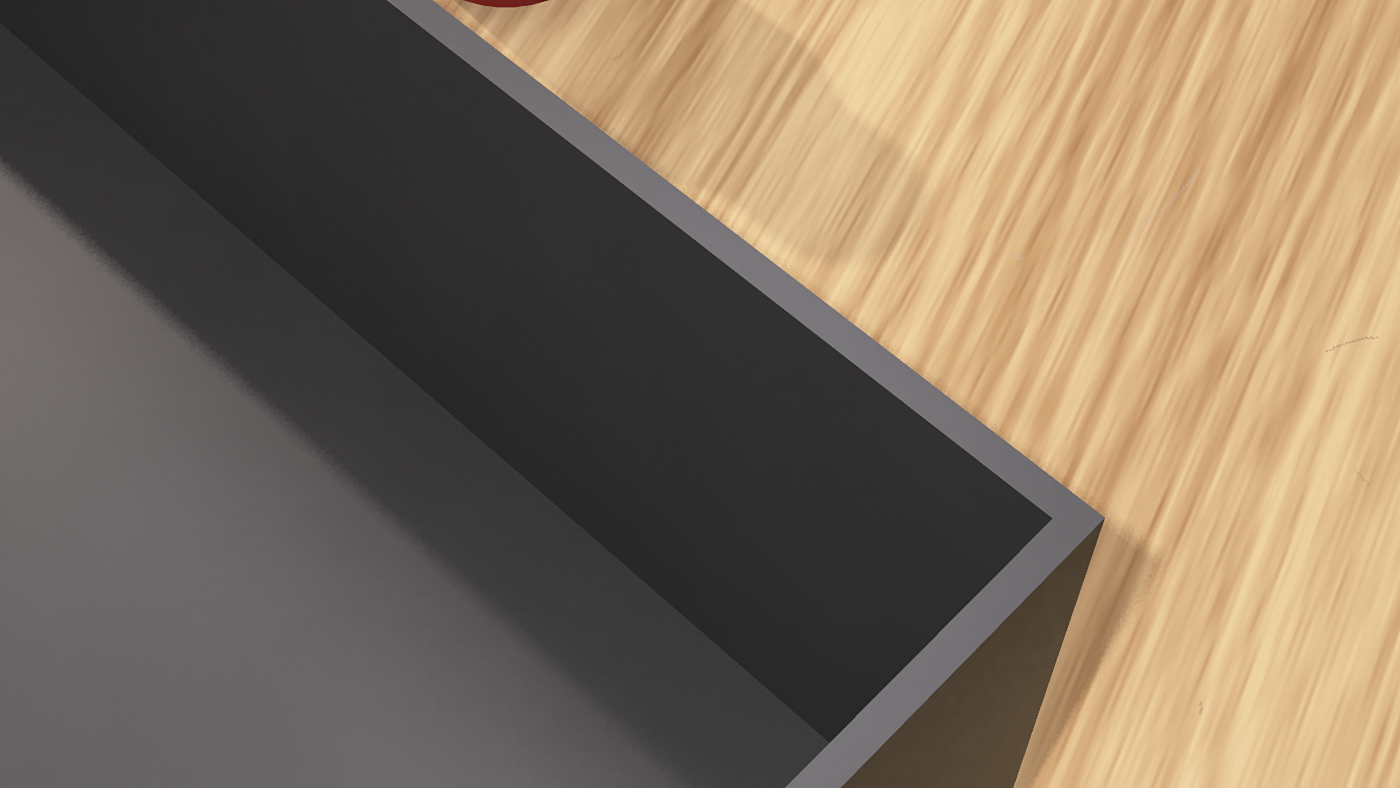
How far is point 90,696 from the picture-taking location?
382 millimetres

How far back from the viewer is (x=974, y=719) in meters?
0.29

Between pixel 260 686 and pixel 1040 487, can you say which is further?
pixel 260 686

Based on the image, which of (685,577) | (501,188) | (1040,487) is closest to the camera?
(1040,487)

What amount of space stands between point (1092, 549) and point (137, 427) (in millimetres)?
209

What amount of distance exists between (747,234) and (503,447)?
7.3 centimetres

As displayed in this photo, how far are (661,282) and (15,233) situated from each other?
185 mm

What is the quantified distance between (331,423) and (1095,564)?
0.15 m

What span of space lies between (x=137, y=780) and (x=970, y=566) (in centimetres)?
16.2

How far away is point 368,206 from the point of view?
14.74 inches

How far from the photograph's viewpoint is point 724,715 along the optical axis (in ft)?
1.25

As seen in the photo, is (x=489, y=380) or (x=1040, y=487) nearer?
(x=1040, y=487)

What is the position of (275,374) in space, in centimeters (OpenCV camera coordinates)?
(-8.2, -0.4, 41.9)

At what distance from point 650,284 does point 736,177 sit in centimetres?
14.1

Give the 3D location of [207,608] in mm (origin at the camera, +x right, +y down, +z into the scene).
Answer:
(-89, 39, 392)

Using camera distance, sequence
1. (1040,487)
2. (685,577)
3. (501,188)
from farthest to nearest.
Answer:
(685,577)
(501,188)
(1040,487)

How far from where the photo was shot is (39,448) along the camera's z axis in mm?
409

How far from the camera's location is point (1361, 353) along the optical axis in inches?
16.78

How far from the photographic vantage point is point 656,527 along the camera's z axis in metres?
0.37

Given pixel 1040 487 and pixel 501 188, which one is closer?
pixel 1040 487

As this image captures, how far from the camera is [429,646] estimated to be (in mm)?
388

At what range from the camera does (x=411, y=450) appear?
1.344 ft

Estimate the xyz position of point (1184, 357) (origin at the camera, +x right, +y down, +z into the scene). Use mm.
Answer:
(95, -7, 426)
